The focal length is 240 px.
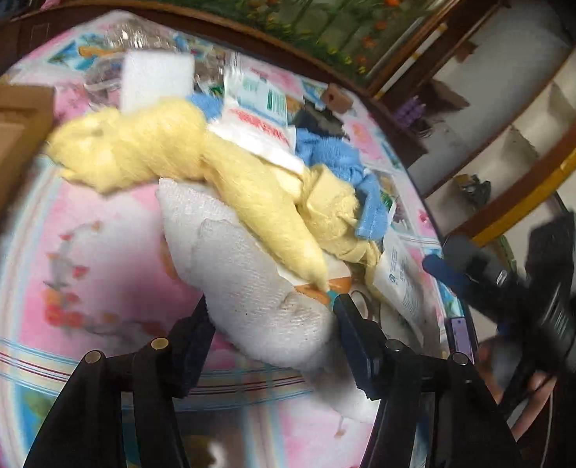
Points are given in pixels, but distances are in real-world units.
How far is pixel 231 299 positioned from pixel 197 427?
0.07 m

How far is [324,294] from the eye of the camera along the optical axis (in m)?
0.16

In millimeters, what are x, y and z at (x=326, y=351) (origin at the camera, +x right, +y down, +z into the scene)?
(17, 51, 94)

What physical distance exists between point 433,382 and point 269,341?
0.06 m

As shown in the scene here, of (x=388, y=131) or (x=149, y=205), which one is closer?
(x=149, y=205)

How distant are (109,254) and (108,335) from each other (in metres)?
0.04

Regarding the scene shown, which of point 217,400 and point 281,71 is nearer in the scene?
point 217,400

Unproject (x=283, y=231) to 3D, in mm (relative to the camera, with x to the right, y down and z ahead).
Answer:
(-2, -2, 142)

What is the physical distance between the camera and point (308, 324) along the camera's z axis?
0.09m

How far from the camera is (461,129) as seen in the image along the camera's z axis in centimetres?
122.3

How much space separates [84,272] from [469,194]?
1516mm

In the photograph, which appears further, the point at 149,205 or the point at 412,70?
the point at 412,70

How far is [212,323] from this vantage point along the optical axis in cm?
9.2

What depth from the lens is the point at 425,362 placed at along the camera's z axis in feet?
0.21

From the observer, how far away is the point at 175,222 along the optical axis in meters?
0.10

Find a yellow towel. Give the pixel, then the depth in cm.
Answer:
[185,149], 13.1 cm

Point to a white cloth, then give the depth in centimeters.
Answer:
(247, 282), 9.2 centimeters

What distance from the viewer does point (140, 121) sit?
0.368ft

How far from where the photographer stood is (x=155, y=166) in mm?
131

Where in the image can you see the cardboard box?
(1, 149)
